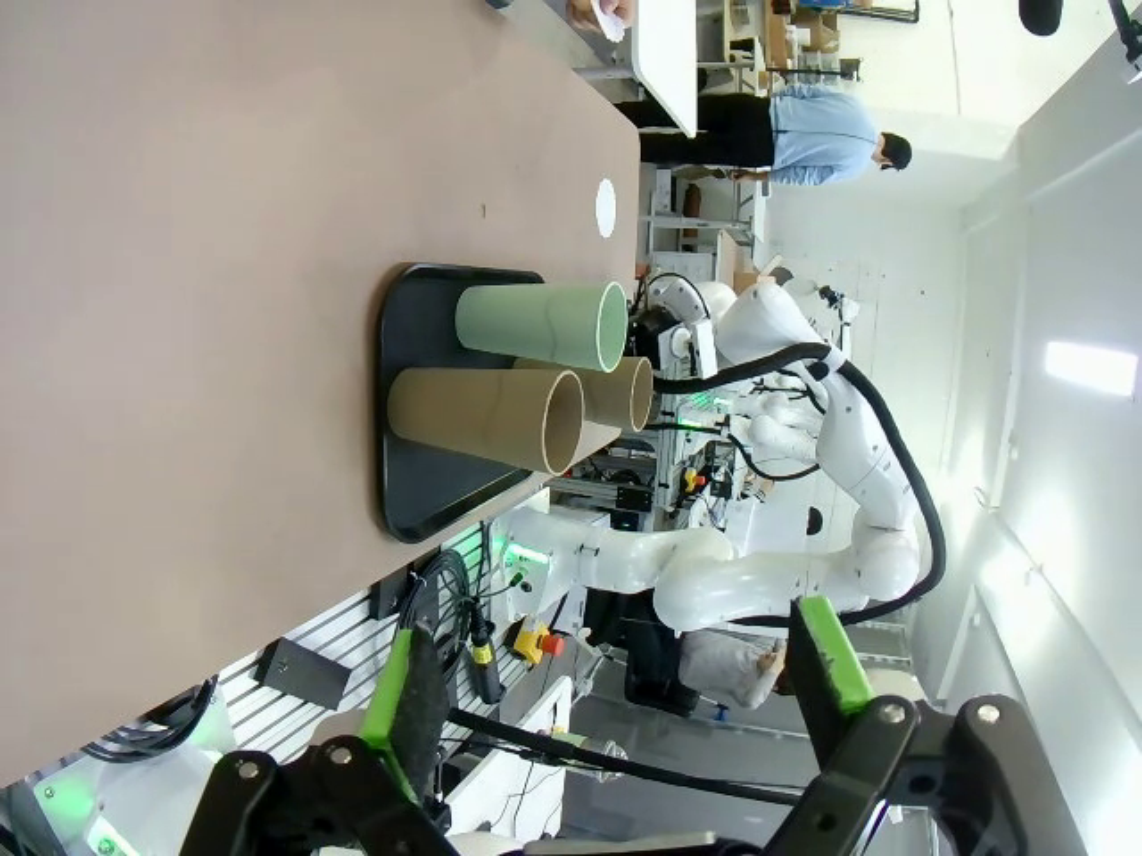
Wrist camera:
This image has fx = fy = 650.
> Does the tan cup at (513, 418) span less than 1.4 inches in width?
no
> With respect to the green cup at (568, 325), what is the relative position of the tan cup at (513, 418) along the camera's left/right, up/down and forward/back axes? Roughly is fine.
2 inches to the left, then 3 inches down, then 3 inches back
> The black tray at (430, 485) doesn't move. Which direction in the frame, up or down, does the green cup at (568, 325) have to travel to reach it?
down
